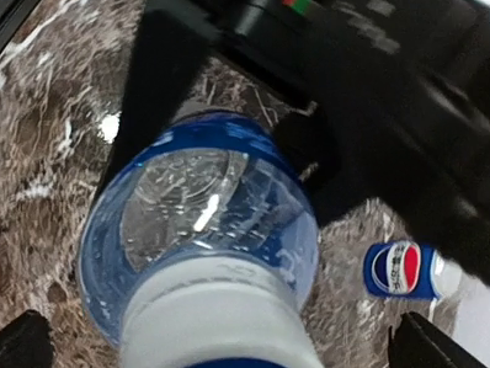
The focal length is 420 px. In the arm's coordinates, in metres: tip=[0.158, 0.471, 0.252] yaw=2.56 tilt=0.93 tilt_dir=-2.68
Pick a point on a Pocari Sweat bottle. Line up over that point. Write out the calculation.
Pocari Sweat bottle: at (198, 249)
Spot straight below the gripper: (49, 283)
Error right in the image ≈ -0.017 m (measured in the arm's xy plane; from this camera angle, the point appears right of the landing spot)
Error up in the image ≈ 0.022 m
Image right, in the arm's axes = (cos(yaw), sin(yaw)) = (cos(2.56), sin(2.56)) = (-0.836, 0.549)
Image up, in the arm's axes = (-sin(yaw), cos(yaw)) = (-0.549, -0.836)
Move = error right × image right + error up × image up = -0.017 × (-0.836, 0.549) + 0.022 × (-0.549, -0.836) = (0.002, -0.028) m
New position = tip + move = (0.158, 0.471) + (0.002, -0.028) = (0.160, 0.443) m
Distance to move = √(0.002² + (-0.028)²) = 0.028 m
Lined up to begin with (within 0.02 m)? 0.028 ≥ 0.02, so no
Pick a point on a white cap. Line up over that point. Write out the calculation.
White cap: at (217, 347)
Spot straight below the gripper: (49, 283)
Error right in the image ≈ -0.029 m (measured in the arm's xy plane; from this camera angle, the point appears right of the landing spot)
Error up in the image ≈ 0.010 m (measured in the arm's xy plane; from this camera angle, the point appears below the landing spot)
Image right, in the arm's axes = (cos(yaw), sin(yaw)) = (cos(2.56), sin(2.56)) = (-0.836, 0.549)
Image up, in the arm's axes = (-sin(yaw), cos(yaw)) = (-0.549, -0.836)
Move = error right × image right + error up × image up = -0.029 × (-0.836, 0.549) + 0.010 × (-0.549, -0.836) = (0.019, -0.024) m
New position = tip + move = (0.158, 0.471) + (0.019, -0.024) = (0.177, 0.447) m
Distance to move = √(0.019² + (-0.024)²) = 0.031 m
Lined up to begin with (within 0.02 m)? 0.031 ≥ 0.02, so no
